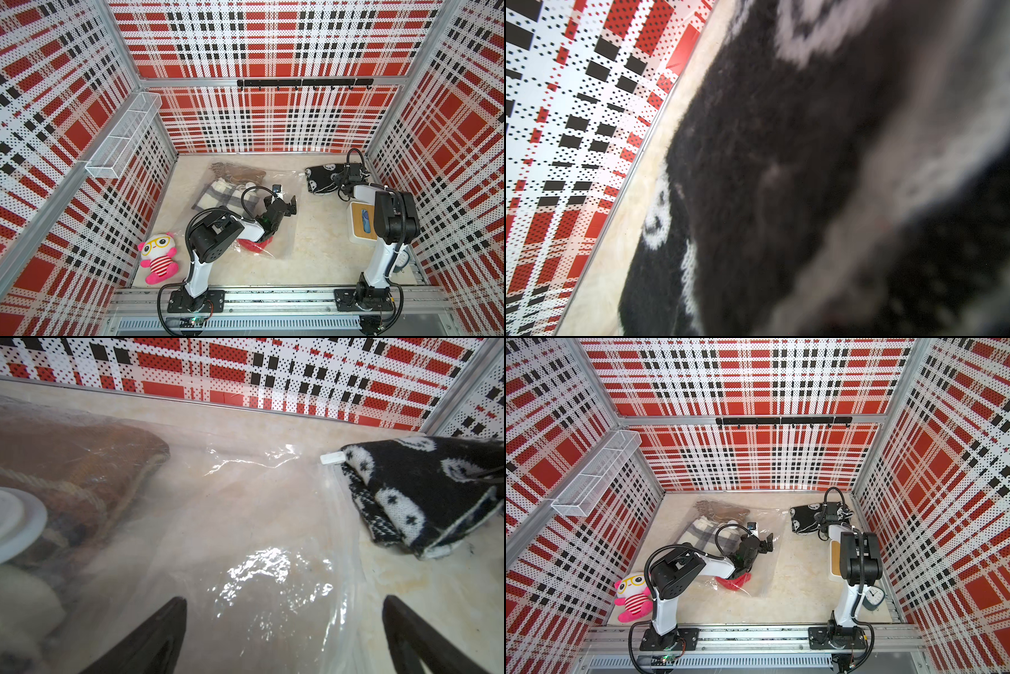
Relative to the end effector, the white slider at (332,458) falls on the right.
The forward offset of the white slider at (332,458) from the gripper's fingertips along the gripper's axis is twenty-three centimetres.
